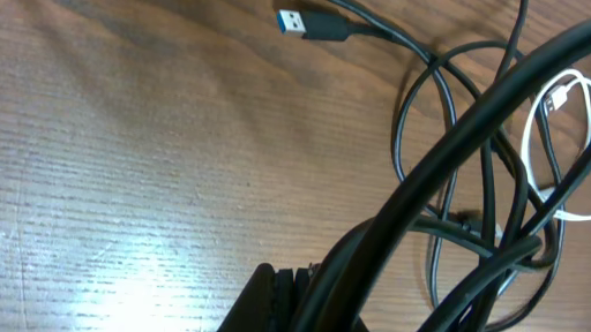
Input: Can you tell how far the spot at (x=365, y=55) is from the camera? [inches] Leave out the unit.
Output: 8.6
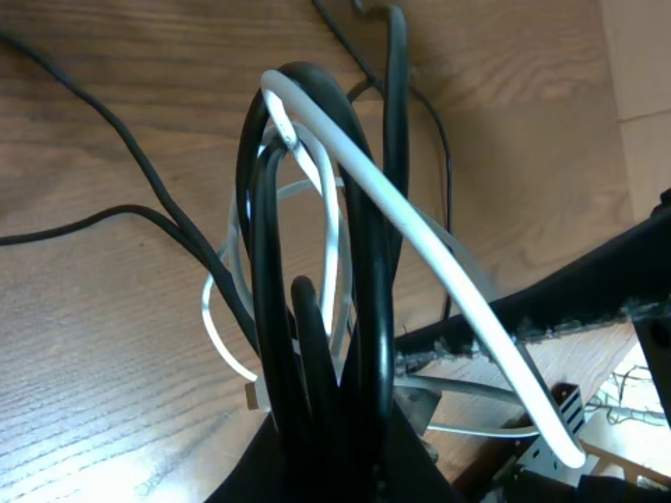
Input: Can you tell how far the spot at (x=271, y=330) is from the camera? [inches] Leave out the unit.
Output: 3.0
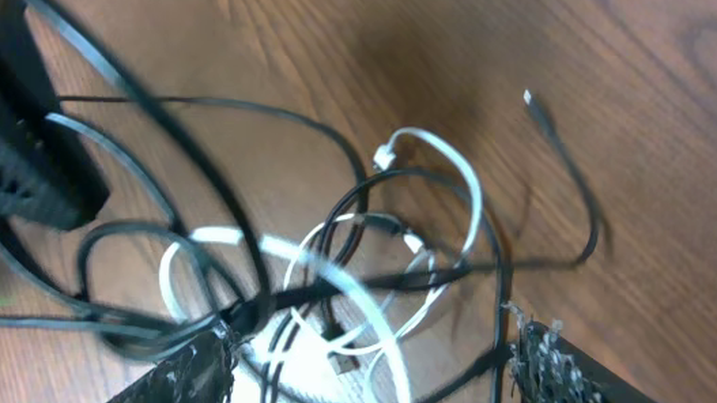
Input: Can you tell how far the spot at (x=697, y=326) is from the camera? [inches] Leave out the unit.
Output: 10.0
